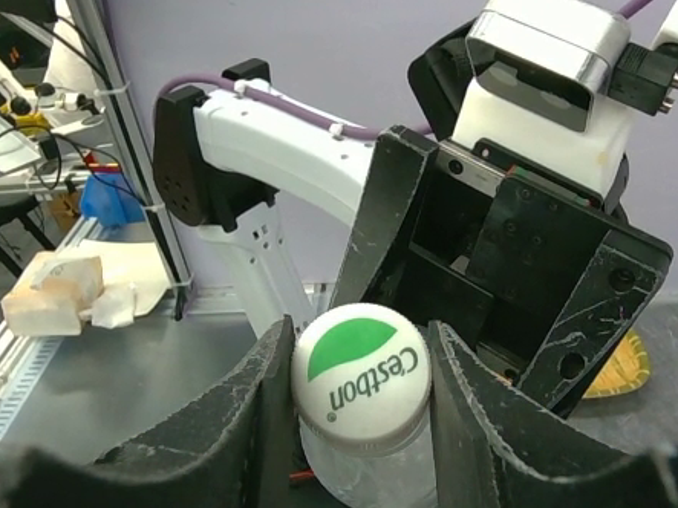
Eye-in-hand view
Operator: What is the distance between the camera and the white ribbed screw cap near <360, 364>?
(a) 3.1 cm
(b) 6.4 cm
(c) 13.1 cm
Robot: c
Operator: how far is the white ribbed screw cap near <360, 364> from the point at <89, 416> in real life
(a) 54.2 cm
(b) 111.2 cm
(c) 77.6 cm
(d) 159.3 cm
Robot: c
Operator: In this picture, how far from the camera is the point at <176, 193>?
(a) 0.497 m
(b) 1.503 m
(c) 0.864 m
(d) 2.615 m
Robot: a
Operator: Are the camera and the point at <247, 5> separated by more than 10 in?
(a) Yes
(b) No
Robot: a
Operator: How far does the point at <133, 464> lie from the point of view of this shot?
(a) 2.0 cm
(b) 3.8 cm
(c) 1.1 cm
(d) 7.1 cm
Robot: d
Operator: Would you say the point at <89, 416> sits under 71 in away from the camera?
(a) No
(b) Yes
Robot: b
